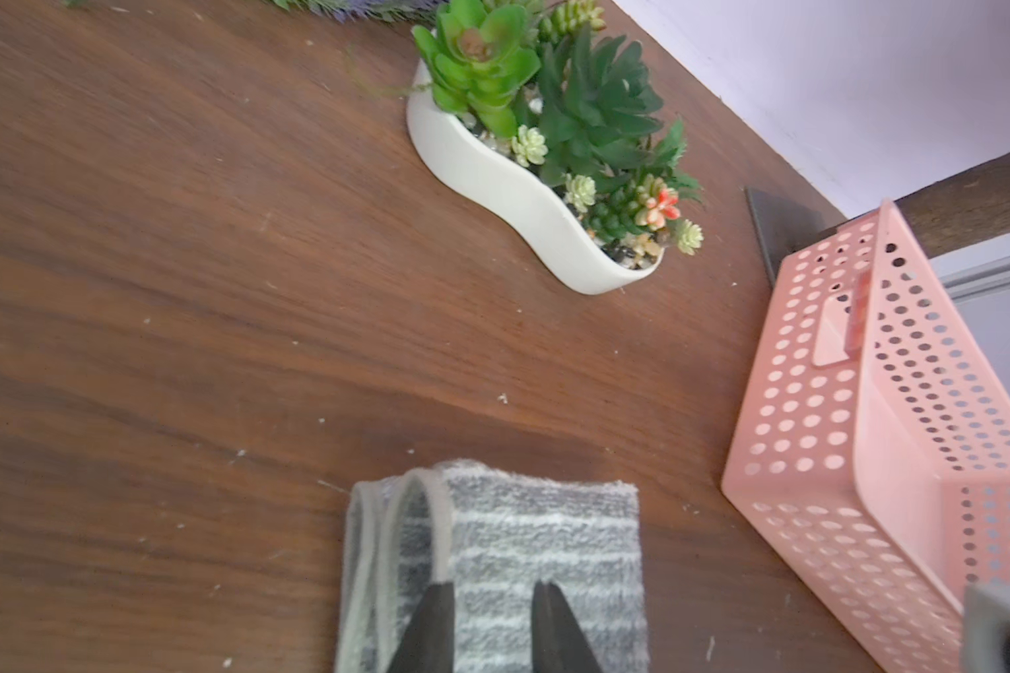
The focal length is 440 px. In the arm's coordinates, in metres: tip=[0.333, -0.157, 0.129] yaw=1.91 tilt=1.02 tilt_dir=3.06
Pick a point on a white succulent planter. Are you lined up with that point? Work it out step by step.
White succulent planter: pixel (464, 164)
Spot straight below the gripper: (391, 580)
Error right in the picture ~ 0.023 m
Error up in the picture ~ 0.171 m
Picture right, in the arm's axes = (cos(yaw), sin(yaw)) = (cos(1.91), sin(1.91)) = (-0.333, 0.943)
Picture up, in the arm's axes = (-sin(yaw), cos(yaw)) = (-0.943, -0.333)
Move = error right * picture right + error up * picture up = 0.023 * (-0.333, 0.943) + 0.171 * (-0.943, -0.333) = (-0.169, -0.035) m
Goal = tip + move = (0.333, -0.157) + (-0.169, -0.035) = (0.164, -0.192) m
Distance to move = sqrt((-0.169)**2 + (-0.035)**2) = 0.173 m
Lined up (within 0.02 m)? 0.173 >= 0.02, so no
